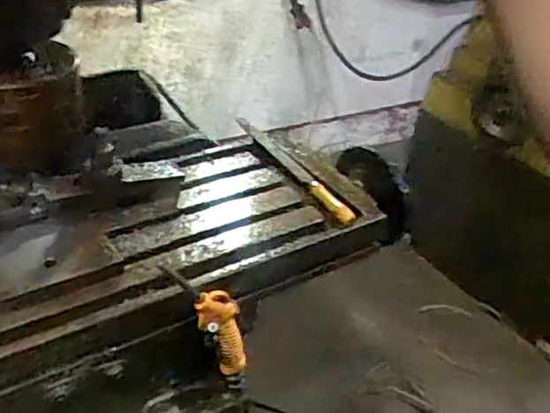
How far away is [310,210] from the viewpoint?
77.5cm

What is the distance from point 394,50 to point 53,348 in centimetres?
225.9

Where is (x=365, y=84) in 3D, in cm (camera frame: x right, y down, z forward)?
(38.1, -51.2, 258.0)

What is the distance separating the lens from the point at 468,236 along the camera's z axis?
145.8 cm

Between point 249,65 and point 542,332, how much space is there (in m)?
1.31

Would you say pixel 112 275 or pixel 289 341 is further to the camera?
pixel 289 341

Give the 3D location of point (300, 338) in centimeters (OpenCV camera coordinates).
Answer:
(7.4, 38.5, 182.6)

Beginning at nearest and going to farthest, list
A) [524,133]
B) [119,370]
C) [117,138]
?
1. [119,370]
2. [117,138]
3. [524,133]

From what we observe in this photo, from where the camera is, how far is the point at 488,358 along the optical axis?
6.305 ft

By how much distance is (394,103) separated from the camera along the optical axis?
2.84m

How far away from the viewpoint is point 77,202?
689 millimetres

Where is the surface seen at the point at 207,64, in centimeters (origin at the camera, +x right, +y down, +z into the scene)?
(-23.9, -50.0, 214.8)

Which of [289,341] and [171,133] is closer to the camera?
[171,133]

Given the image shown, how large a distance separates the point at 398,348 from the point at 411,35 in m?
1.36

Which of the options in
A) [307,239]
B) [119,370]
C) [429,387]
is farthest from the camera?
[429,387]

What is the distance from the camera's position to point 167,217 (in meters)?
0.73

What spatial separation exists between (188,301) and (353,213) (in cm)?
23.8

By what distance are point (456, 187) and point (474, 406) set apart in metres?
0.60

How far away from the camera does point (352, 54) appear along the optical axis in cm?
245.9

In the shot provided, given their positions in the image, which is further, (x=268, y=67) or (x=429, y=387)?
(x=268, y=67)

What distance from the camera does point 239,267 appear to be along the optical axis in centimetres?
67.4

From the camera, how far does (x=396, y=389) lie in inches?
63.51

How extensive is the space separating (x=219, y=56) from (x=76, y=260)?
162.7 centimetres
